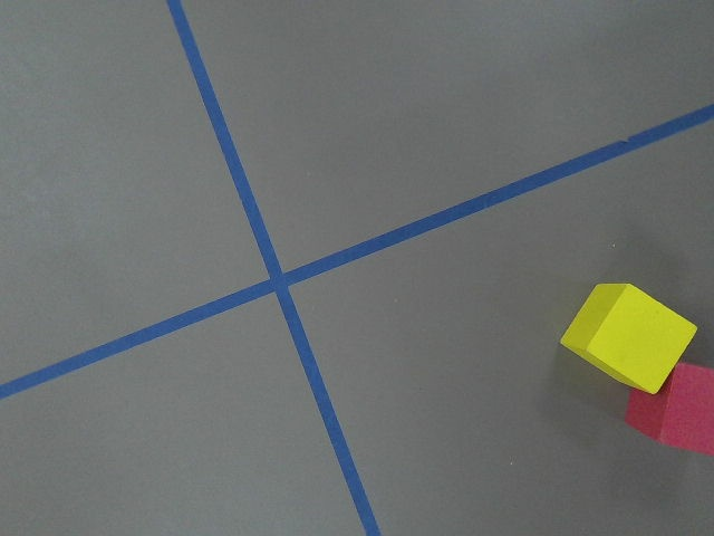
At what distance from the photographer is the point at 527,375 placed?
365 millimetres

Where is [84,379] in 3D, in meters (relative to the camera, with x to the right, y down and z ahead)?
(-0.202, 0.081, 0.383)

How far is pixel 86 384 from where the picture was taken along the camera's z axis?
38.3 cm

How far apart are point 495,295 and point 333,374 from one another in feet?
0.424

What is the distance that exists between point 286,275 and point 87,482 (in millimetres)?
213

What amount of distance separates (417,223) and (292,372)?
0.459ft

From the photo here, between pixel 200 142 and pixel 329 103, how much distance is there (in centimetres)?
10.0

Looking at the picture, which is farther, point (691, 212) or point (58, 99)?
point (58, 99)

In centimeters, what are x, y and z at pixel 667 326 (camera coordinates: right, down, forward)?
(18.7, 3.4, 31.2)

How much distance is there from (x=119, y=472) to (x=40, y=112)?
0.277 metres

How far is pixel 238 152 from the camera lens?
15.02 inches

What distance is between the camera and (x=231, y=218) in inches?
14.97

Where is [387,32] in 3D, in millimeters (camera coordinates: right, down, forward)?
(22, -173, 378)

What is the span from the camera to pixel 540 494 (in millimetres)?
362

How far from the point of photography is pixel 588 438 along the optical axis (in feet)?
1.184

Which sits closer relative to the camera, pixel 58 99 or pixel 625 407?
pixel 625 407

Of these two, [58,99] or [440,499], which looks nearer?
[440,499]

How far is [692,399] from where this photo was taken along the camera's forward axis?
0.308 m

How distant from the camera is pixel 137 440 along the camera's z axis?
0.379 m

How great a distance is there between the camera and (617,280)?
36.3 cm

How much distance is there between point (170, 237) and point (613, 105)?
33.3cm
